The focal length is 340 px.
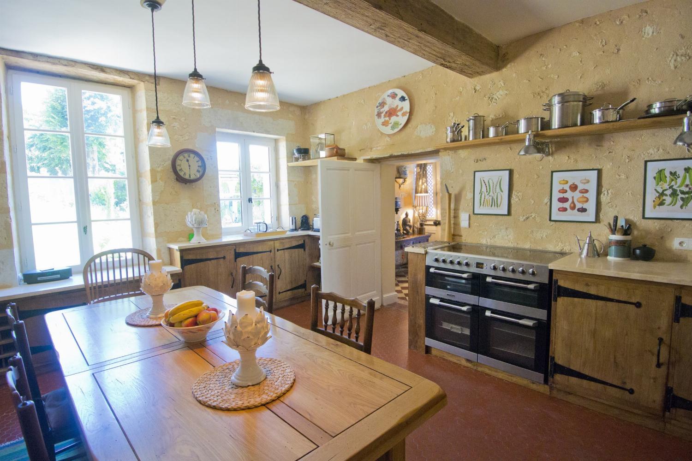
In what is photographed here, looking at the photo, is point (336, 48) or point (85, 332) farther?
point (336, 48)

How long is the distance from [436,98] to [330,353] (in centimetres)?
289

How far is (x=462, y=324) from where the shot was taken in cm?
281

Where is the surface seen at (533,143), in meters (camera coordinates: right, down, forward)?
(1.40, -0.65, 2.56)

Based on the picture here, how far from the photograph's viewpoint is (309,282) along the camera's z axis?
471 cm

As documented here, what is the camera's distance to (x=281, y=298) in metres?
4.38

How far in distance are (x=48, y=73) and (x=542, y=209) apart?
4.62m

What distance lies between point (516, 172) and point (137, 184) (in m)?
3.83

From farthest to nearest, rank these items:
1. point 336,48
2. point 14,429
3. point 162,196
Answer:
point 162,196 > point 336,48 > point 14,429

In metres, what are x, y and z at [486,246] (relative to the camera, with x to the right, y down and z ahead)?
(1.26, 0.14, 3.10)

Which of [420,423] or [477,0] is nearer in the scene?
[420,423]

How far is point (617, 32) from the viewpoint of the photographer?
7.98ft

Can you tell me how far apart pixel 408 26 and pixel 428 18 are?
0.25 metres

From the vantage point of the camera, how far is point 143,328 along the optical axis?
1787 mm

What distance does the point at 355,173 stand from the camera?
3994mm

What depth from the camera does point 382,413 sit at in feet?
3.42

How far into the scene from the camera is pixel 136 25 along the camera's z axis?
2541mm

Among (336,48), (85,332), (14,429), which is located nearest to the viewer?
(85,332)

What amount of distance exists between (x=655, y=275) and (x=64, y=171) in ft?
15.6

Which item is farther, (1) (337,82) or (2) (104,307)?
(1) (337,82)

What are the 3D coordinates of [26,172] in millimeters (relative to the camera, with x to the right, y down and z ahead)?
(-2907, -531, 3129)

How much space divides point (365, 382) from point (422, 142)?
9.50ft

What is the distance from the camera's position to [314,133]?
4871mm
